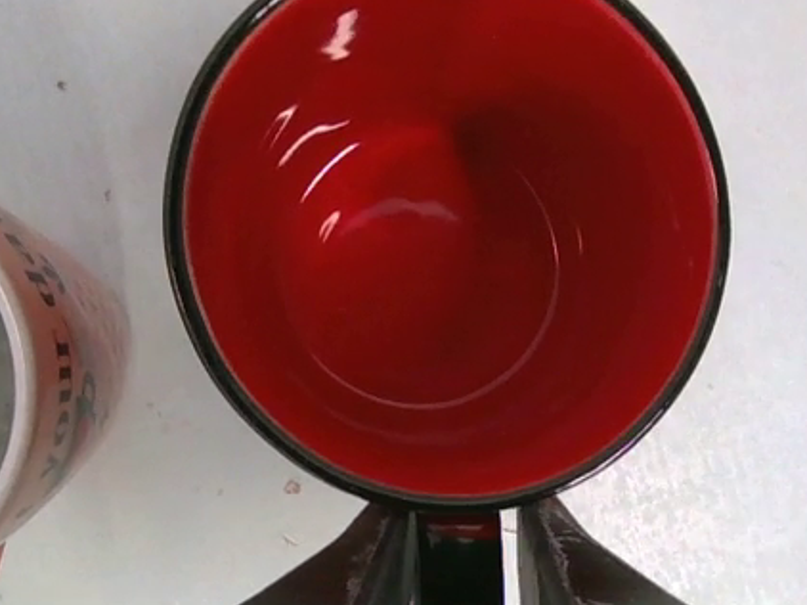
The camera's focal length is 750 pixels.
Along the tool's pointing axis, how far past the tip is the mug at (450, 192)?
6.3 cm.
